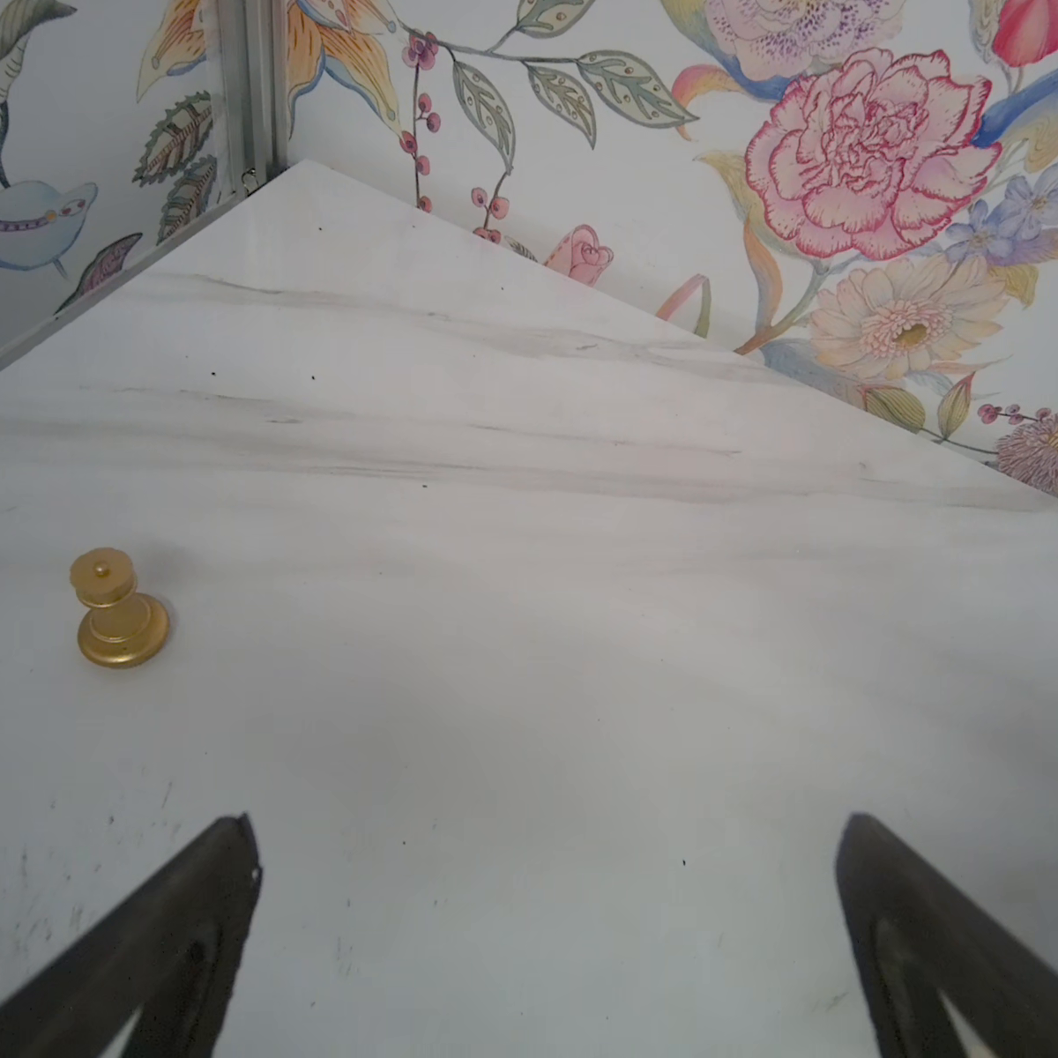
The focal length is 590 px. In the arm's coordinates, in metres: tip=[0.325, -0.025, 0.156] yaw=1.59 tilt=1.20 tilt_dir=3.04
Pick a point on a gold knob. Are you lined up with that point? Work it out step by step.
Gold knob: at (121, 610)
Going straight down, the gripper lands at: (416, 961)
Gap right in the picture: about -0.123 m
Gap up in the picture: about 0.091 m
Picture right, in the arm's axes = (cos(yaw), sin(yaw)) = (cos(1.59), sin(1.59)) = (-0.019, 1.000)
Picture up, in the arm's axes = (-sin(yaw), cos(yaw)) = (-1.000, -0.019)
Move = gap right * picture right + gap up * picture up = -0.123 * (-0.019, 1.000) + 0.091 * (-1.000, -0.019) = (-0.089, -0.125) m
Target = tip + move = (0.325, -0.025) + (-0.089, -0.125) = (0.236, -0.150) m
Length of the move = sqrt((-0.089)^2 + (-0.125)^2) = 0.153 m
Lined up (within 0.02 m)? 0.153 >= 0.02, so no
